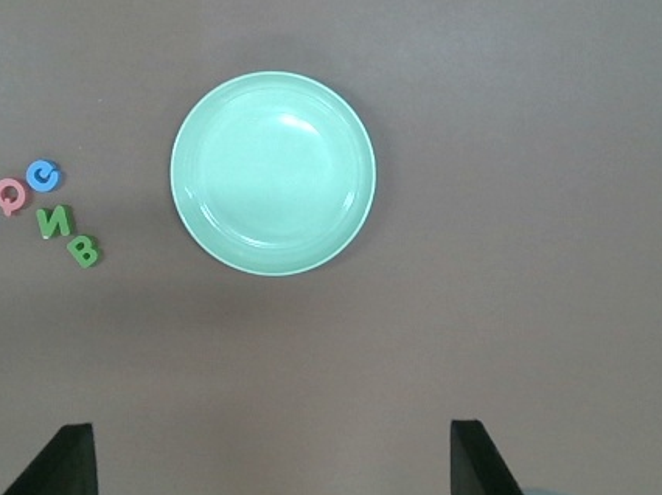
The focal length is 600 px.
<question>The green plate @ (275,174) within 1000 mm of the fingers' ends? (Y/N)
It may not be in the frame, in which case answer "None".</question>
<answer>Y</answer>
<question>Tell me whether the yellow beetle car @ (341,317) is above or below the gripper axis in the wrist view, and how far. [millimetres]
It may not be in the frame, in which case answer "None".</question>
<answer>None</answer>
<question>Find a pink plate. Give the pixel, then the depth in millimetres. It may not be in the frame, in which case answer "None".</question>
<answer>None</answer>
